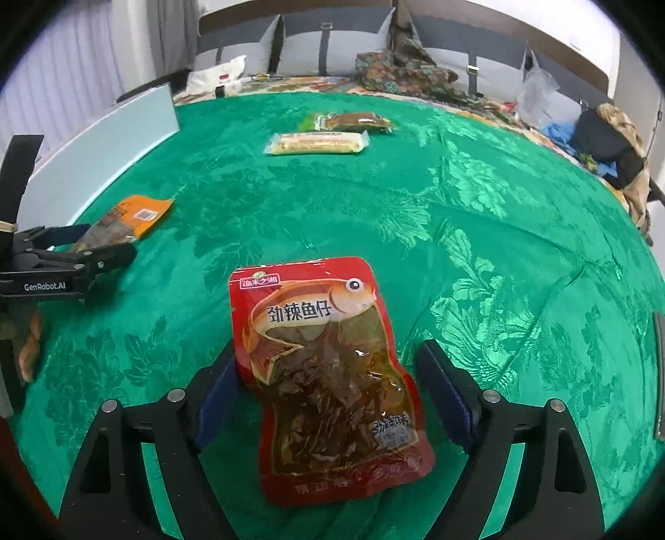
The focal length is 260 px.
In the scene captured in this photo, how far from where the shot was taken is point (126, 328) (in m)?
0.12

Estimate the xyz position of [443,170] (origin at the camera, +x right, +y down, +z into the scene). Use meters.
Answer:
(0.116, -0.107, 0.227)

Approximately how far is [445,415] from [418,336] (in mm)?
50

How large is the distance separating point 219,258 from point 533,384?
206 mm

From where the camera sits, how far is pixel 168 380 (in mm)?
107

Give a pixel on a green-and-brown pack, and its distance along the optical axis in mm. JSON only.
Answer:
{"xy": [349, 121], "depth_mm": 268}

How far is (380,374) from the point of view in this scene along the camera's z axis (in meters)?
0.09

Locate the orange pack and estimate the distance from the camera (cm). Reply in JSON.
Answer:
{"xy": [132, 215], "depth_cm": 18.9}

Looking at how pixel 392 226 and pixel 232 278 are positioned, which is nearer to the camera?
pixel 232 278

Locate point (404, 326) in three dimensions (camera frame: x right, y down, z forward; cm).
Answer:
(3.8, 2.6, 12.7)

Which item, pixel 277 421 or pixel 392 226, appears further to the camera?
pixel 392 226

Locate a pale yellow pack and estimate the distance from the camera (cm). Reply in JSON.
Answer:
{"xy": [317, 143], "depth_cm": 23.8}

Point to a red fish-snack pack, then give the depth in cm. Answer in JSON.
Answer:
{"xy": [328, 374], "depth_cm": 9.3}

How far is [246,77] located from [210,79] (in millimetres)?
216

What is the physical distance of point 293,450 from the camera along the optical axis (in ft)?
0.26

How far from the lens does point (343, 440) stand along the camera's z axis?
0.259 ft

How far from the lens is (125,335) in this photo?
12.1 cm

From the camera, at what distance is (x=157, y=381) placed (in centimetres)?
10.6

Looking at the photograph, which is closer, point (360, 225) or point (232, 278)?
point (232, 278)

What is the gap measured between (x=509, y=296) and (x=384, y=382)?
0.10m

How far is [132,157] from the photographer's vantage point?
0.913 feet
